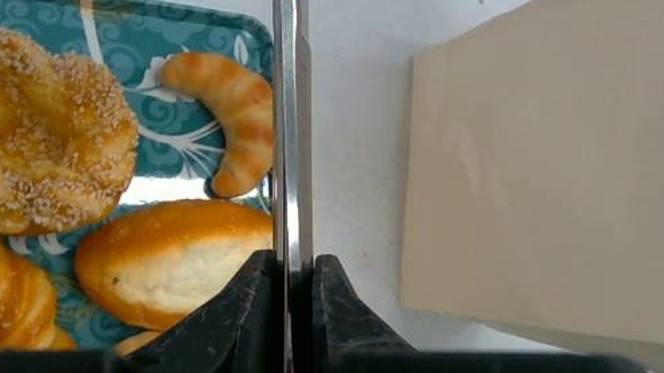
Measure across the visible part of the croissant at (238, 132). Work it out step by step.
True size ≈ 10.4 cm
Edges: (201, 54), (260, 178)
Apparent size = √((260 − 201)² + (178 − 54)²) = 137 px
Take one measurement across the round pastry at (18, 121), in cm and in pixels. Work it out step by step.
True size ≈ 11.2 cm
Edges: (18, 32), (18, 234)
Apparent size = 234 − 32 = 202 px
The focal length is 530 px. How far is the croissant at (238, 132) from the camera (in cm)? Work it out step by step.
Depth = focal length × true size ÷ apparent size = 530 × 10.4 ÷ 137 = 40.2 cm
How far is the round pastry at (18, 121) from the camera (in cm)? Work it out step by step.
Depth = focal length × true size ÷ apparent size = 530 × 11.2 ÷ 202 = 29.4 cm
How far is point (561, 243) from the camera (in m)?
0.359
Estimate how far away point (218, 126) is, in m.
0.428
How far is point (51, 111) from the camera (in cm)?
30.9
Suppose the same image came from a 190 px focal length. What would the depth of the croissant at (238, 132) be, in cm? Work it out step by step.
Depth = focal length × true size ÷ apparent size = 190 × 10.4 ÷ 137 = 14.4 cm
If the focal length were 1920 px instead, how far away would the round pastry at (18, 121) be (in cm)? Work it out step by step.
Depth = focal length × true size ÷ apparent size = 1920 × 11.2 ÷ 202 = 106.5 cm
